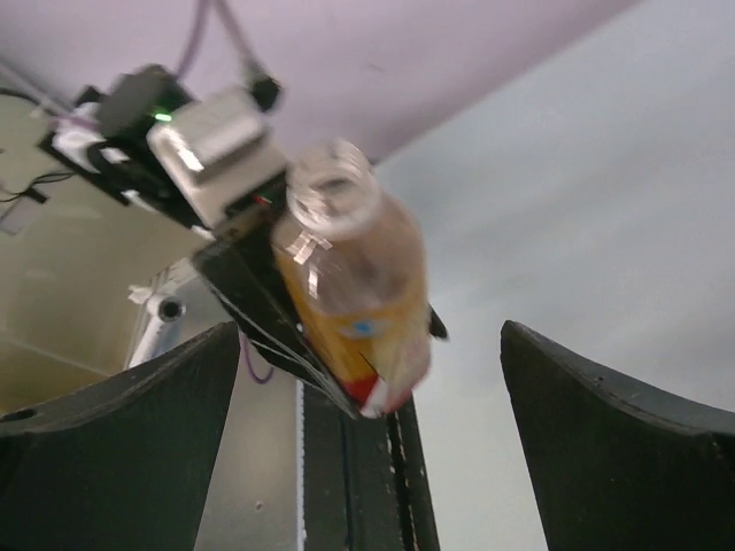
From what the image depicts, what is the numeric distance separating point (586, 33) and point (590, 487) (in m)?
0.769

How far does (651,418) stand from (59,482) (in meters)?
0.090

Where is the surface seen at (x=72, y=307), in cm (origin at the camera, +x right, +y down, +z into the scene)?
(-83.6, 7.9, 124.0)

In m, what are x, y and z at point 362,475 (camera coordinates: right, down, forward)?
(-0.011, 0.211, 0.478)

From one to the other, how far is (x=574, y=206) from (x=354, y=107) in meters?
0.403

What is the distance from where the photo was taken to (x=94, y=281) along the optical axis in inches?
45.09

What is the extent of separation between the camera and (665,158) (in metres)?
0.468

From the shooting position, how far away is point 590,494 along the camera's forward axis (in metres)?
0.087

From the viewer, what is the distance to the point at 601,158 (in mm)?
514

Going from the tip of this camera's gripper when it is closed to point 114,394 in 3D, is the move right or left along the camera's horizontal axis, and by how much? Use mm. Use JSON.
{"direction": "left", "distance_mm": 49}

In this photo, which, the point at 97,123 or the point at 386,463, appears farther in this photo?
the point at 386,463

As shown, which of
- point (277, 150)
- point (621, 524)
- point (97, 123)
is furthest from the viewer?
point (97, 123)

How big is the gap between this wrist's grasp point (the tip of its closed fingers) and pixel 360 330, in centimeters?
4.3

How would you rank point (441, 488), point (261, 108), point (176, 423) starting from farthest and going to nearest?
point (441, 488), point (261, 108), point (176, 423)

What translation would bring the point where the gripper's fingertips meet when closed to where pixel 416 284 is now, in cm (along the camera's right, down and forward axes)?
(2.0, -1.5, 3.9)

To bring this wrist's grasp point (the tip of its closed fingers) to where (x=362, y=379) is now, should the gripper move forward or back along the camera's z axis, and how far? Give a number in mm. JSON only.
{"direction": "forward", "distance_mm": 84}

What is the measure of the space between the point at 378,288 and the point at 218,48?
24.46 inches

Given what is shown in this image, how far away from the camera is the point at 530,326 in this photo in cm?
46.1

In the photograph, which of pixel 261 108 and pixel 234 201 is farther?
pixel 234 201

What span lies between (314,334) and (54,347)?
155.1 cm

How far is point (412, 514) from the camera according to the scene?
43.1cm

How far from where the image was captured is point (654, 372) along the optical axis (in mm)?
376

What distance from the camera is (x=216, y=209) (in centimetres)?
24.3

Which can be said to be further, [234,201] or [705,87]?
[705,87]

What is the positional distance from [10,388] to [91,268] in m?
0.862

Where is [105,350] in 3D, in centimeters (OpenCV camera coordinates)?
(-86.0, 23.2, 143.1)

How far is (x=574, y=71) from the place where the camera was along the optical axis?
61.1 cm
